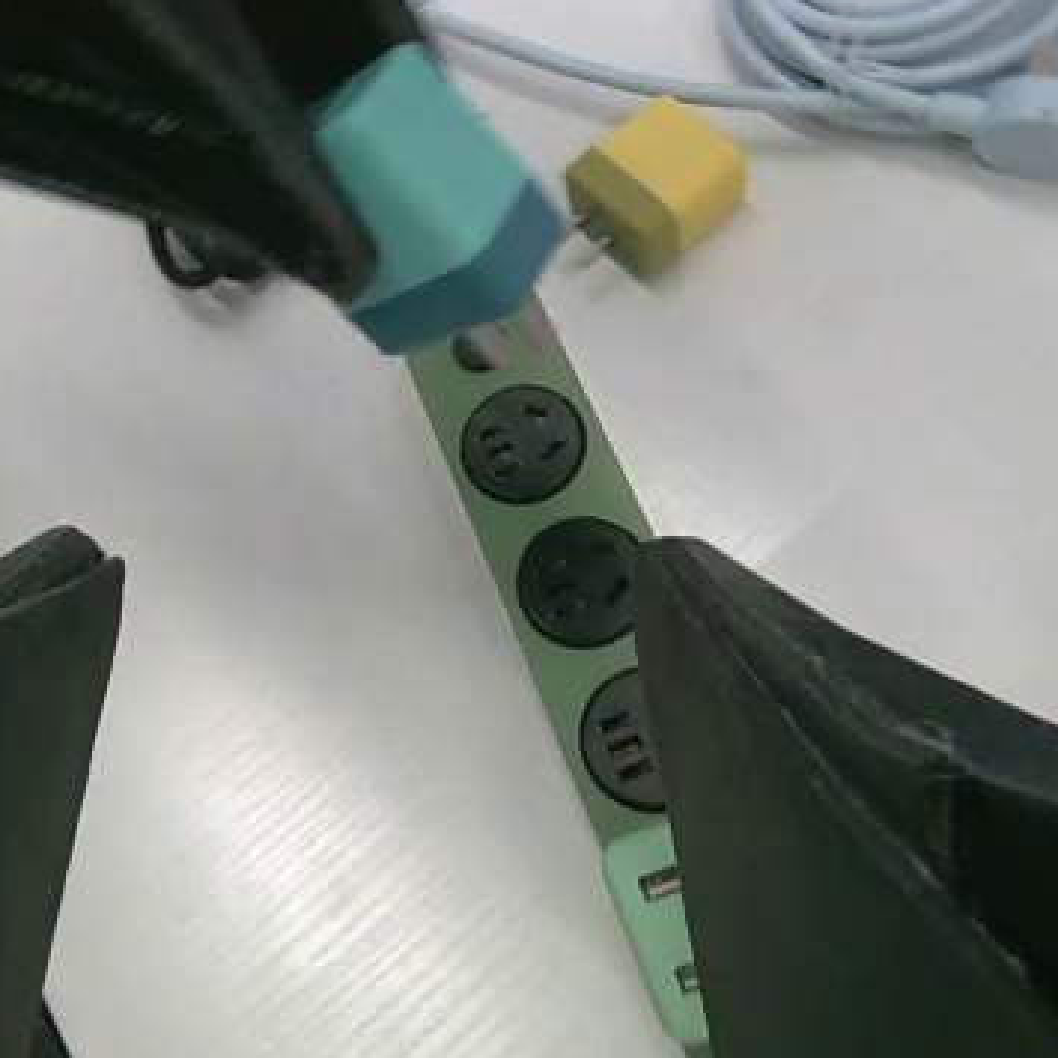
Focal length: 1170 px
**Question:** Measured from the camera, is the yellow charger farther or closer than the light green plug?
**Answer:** farther

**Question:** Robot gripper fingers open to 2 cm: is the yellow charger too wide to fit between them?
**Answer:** yes

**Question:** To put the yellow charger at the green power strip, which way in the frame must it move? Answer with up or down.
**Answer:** down

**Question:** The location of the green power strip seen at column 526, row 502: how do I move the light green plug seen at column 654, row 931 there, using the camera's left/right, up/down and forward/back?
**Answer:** left by 1.5 cm; up by 7.9 cm; forward by 9.8 cm

